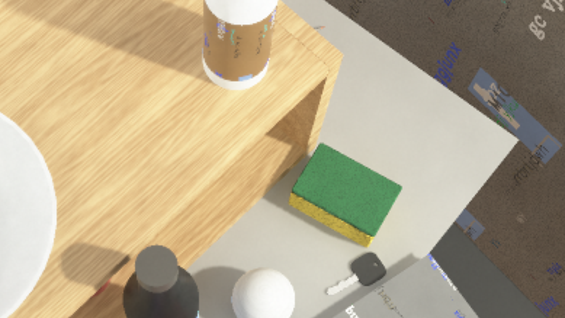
Along the depth axis, the ball at x=263, y=299 lies beyond the point at x=80, y=209 by 12.2 cm.
Along the depth axis, the point at x=554, y=317 lies beyond the point at x=420, y=286 by 58.1 cm.
Along the depth axis, the point at x=536, y=289 lies beyond the point at x=116, y=21 by 68.6 cm.
Along the depth axis, the point at x=488, y=9 lies beyond the point at x=37, y=111 by 37.9 cm.
